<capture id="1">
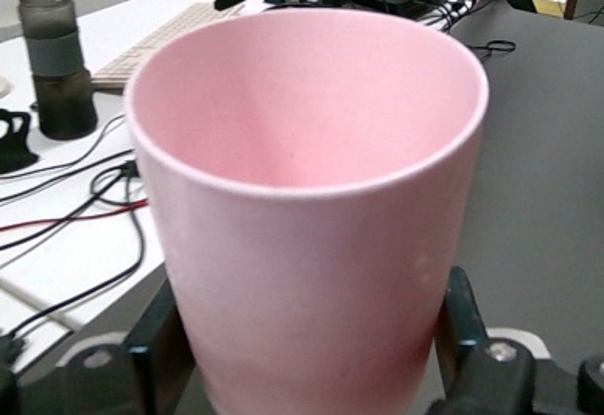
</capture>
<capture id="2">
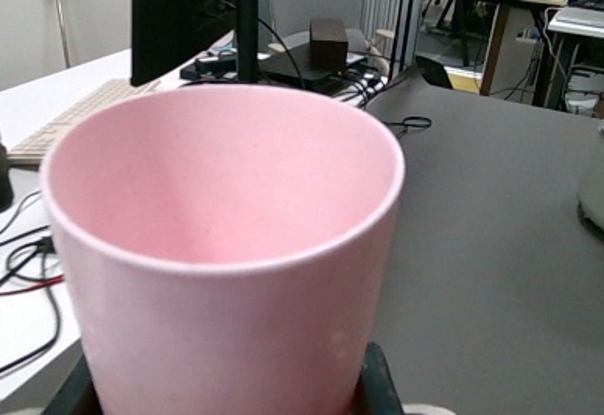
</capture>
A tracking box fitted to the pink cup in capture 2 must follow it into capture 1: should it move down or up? up
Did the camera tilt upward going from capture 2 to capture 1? no
